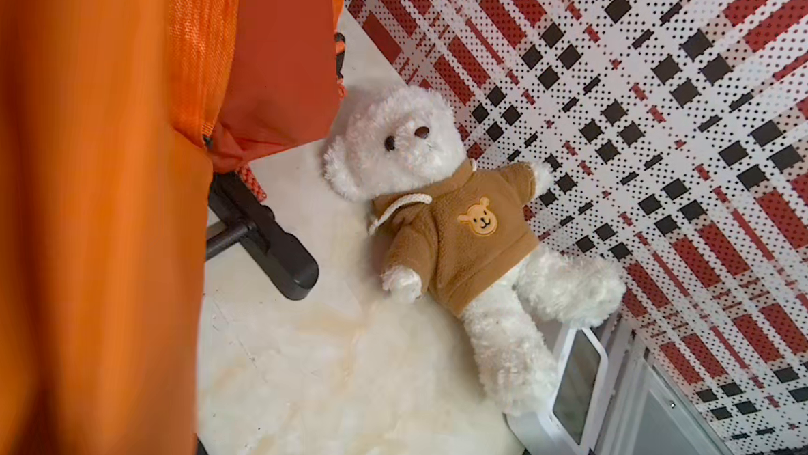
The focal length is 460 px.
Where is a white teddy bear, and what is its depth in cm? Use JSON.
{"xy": [469, 255], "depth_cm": 41.7}
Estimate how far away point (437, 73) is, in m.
0.625
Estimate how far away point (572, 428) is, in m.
0.430
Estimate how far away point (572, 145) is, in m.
0.571
